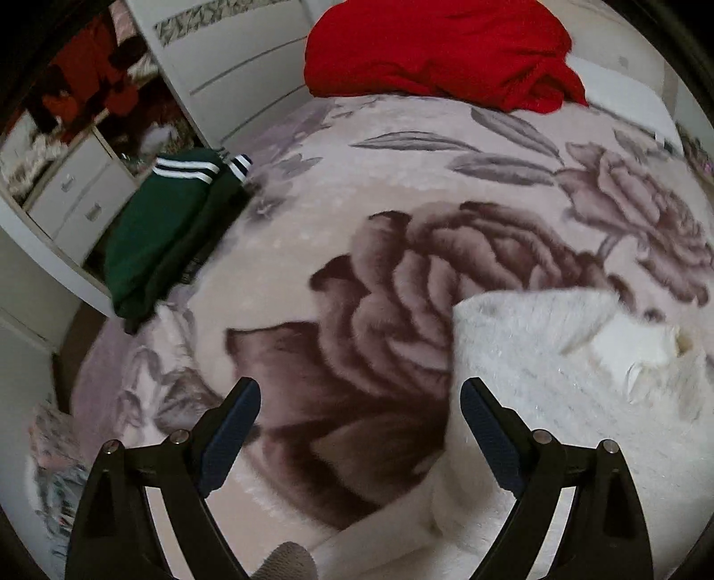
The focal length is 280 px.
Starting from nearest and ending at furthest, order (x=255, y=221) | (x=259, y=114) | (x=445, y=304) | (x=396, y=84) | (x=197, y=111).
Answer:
(x=445, y=304), (x=255, y=221), (x=396, y=84), (x=197, y=111), (x=259, y=114)

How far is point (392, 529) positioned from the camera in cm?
17.2

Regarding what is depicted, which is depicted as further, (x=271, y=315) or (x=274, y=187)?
(x=274, y=187)

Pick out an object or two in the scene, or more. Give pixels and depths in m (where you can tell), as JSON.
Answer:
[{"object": "red garment", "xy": [437, 49]}, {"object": "floral bedspread", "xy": [379, 276], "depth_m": 0.319}, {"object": "white fluffy garment", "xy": [558, 370]}, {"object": "wardrobe", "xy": [231, 57]}]

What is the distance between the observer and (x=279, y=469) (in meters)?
0.228

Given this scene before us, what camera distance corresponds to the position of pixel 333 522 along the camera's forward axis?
19.4 cm

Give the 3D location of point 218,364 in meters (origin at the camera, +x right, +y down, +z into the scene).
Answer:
(-0.179, 0.075, 0.302)

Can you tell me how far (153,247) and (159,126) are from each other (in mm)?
975

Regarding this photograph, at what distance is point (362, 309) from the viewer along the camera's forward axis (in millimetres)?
302

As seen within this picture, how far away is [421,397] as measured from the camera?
245 mm

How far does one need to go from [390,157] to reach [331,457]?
0.462 metres

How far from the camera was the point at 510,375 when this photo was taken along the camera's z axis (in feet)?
0.650

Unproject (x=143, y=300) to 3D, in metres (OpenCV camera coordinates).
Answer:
(-0.348, -0.006, 0.332)

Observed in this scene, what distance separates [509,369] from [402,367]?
0.104m

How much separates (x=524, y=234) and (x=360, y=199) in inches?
9.54

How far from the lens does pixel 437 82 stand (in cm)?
49.7

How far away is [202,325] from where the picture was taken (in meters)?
0.339

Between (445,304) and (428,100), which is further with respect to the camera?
(428,100)
